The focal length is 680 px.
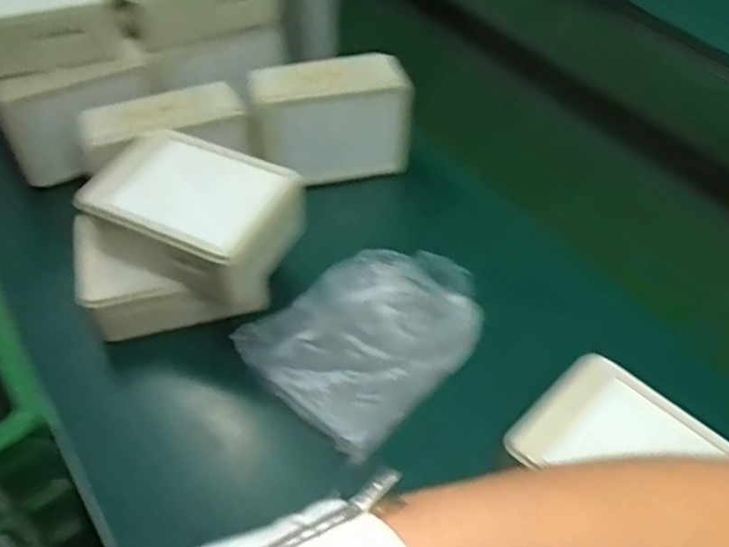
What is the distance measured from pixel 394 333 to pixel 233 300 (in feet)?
0.437

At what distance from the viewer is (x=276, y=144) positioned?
1.953 ft

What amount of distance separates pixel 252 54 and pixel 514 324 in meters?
0.417

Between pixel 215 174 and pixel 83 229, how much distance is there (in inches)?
4.32

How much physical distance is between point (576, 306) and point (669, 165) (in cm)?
18.8

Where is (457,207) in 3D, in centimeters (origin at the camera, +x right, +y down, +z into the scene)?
(9.6, -6.8, 70.4)

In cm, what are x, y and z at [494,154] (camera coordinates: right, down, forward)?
(13.3, -12.3, 70.1)

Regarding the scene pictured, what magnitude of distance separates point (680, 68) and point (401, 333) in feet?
1.482

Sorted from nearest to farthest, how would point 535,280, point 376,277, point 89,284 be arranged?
point 89,284
point 376,277
point 535,280

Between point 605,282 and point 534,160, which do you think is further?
point 605,282

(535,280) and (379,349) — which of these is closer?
(379,349)

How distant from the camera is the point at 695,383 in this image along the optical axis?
826mm

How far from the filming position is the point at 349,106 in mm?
591

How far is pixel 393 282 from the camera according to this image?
567 mm

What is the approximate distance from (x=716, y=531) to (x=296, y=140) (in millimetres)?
450

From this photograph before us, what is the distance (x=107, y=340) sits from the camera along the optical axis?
54.4 cm

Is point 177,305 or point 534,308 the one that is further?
point 534,308

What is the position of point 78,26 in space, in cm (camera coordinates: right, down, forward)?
(-26.5, -22.8, 61.6)

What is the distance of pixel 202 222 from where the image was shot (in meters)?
0.557

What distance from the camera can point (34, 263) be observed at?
0.642m

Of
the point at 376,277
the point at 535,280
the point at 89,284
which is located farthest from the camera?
the point at 535,280

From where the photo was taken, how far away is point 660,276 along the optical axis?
2.660 ft

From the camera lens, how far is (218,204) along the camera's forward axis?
0.553m
